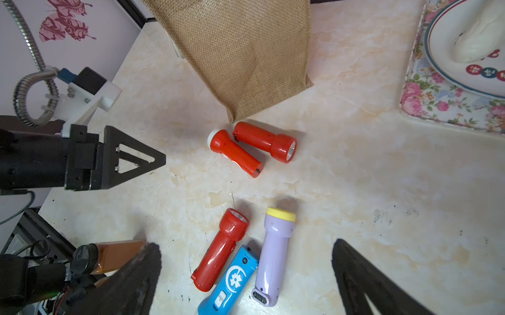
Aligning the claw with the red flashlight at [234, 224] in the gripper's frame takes 2 centimeters left and 14 centimeters down.
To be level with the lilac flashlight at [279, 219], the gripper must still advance 13 centimeters.
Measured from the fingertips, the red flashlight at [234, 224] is 20 centimeters away.
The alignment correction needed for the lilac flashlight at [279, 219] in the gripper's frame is 5 centimeters right and 11 centimeters down.
